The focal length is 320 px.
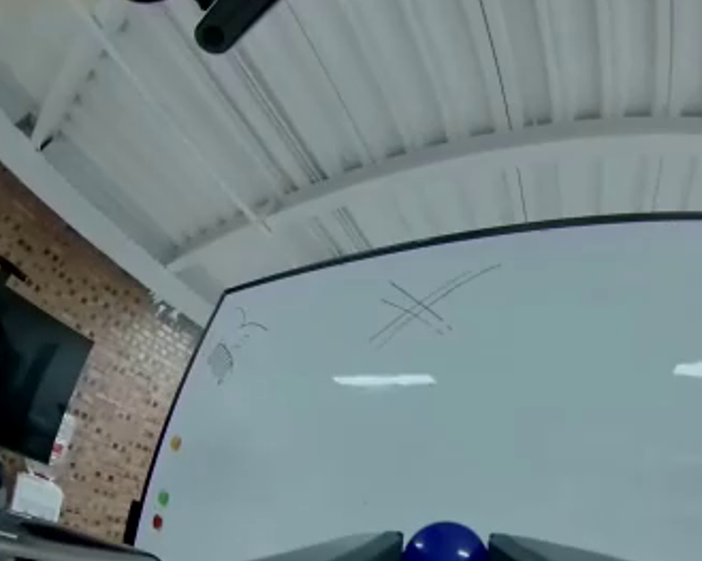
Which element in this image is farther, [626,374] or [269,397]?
[269,397]

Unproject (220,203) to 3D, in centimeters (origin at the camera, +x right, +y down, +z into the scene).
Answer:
(-103.9, -62.6, 270.3)

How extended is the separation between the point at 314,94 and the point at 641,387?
2.108 m

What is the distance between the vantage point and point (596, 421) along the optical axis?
0.803ft

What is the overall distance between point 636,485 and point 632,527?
43mm

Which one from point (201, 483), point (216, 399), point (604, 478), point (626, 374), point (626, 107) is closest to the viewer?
point (604, 478)

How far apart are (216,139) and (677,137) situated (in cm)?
272.6

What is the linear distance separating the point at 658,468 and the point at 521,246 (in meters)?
0.370

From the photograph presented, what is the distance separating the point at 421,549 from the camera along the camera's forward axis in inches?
3.13

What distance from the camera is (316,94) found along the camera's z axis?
74.83 inches

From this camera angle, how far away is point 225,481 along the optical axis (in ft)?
1.598

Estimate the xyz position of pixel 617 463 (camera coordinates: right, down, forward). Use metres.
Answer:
(0.253, 0.169, 0.205)

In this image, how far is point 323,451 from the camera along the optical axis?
417 mm

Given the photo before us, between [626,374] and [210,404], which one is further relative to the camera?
[210,404]

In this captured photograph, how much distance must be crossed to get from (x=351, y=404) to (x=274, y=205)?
2.279 m

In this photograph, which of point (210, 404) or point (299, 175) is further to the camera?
point (299, 175)

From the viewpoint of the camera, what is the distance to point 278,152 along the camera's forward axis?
226.9cm

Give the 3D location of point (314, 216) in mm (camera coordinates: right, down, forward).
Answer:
(-259, -451, 2405)

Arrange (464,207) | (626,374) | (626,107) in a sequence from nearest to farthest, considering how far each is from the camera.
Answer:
(626,374)
(626,107)
(464,207)

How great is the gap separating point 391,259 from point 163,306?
3541 mm

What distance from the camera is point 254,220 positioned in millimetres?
2483

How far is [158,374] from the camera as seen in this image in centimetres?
326.3

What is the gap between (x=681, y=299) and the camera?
266mm
